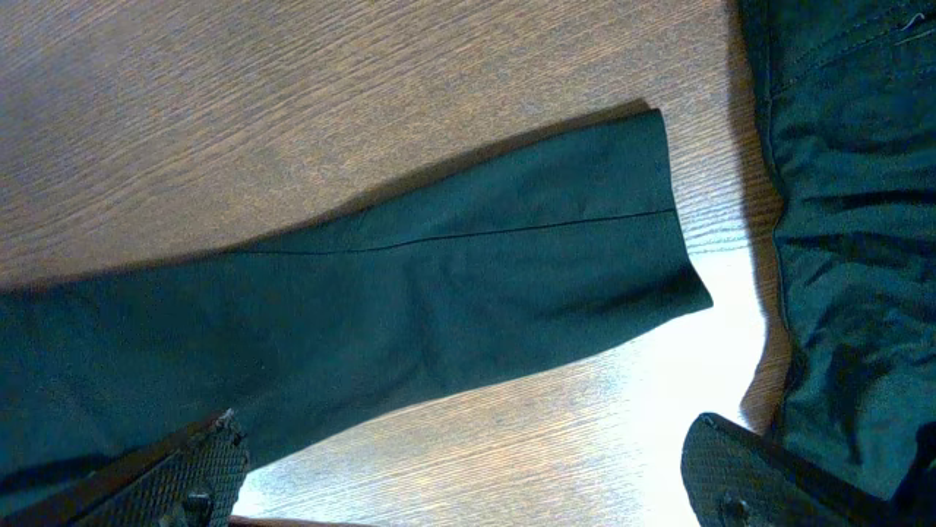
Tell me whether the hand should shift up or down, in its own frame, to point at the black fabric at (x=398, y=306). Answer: Down.
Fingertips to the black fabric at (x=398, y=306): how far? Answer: 8.5 inches.
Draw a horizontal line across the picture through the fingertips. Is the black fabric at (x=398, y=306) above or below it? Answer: Above.
